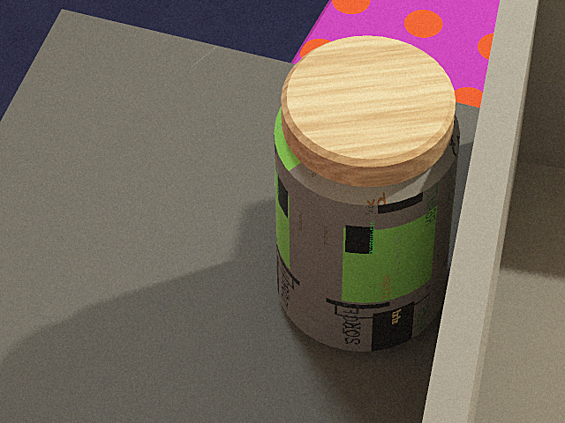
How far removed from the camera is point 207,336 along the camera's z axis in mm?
764

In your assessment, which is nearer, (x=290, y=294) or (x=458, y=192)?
(x=290, y=294)

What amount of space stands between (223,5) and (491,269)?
4.616 ft

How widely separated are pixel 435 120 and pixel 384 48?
0.038 m

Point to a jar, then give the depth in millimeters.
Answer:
(365,191), 678 millimeters

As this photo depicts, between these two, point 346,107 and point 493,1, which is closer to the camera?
point 346,107

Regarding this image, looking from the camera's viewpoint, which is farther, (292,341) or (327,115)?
(292,341)

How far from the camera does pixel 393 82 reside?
68.7cm

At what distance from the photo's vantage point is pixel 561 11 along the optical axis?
739 mm

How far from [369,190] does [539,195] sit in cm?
14.6

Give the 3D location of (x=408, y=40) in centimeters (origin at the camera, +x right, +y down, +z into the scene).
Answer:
(5.6, -7.6, 86.1)

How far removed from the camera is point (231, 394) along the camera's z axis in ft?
2.452

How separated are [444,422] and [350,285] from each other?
12.7 centimetres

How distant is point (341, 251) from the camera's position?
70.3 cm

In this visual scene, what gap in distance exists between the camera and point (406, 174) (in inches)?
26.54

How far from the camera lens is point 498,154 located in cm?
66.4

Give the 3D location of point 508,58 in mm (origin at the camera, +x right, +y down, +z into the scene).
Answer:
(81, -55, 692)

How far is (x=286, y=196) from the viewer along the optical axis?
70.2 cm
